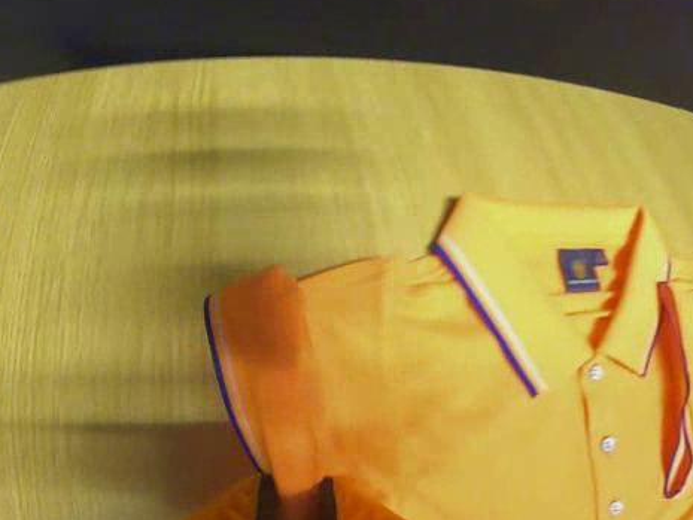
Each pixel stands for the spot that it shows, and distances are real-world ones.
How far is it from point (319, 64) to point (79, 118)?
18.2cm

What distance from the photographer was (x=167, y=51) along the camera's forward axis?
0.29 metres

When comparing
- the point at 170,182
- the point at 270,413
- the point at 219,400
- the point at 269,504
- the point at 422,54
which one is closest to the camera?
the point at 269,504

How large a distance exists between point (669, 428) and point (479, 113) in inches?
11.28

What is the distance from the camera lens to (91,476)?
181mm

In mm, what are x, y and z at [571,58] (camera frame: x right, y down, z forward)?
(202, -202, 353)

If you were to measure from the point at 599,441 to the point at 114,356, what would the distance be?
0.27 m

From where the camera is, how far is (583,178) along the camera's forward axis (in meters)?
0.33

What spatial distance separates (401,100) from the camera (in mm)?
334

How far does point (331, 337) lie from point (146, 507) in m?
0.13

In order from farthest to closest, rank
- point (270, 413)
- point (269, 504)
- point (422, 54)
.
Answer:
point (422, 54)
point (270, 413)
point (269, 504)

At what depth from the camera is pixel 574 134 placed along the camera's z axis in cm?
35.6

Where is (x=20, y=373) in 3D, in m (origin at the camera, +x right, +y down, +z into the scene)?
(-0.167, 0.065, 0.197)

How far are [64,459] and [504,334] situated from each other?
0.785 feet

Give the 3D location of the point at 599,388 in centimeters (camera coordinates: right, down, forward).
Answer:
(15.0, 8.1, 24.2)

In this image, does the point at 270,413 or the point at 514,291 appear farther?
the point at 514,291

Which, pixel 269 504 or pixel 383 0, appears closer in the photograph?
pixel 269 504

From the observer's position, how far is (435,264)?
26.6cm

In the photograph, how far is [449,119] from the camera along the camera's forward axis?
13.13 inches

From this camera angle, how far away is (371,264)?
260 millimetres

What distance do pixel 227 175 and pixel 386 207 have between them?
98 millimetres

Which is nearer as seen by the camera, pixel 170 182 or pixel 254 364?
pixel 254 364

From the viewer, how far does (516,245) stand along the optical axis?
0.919 feet
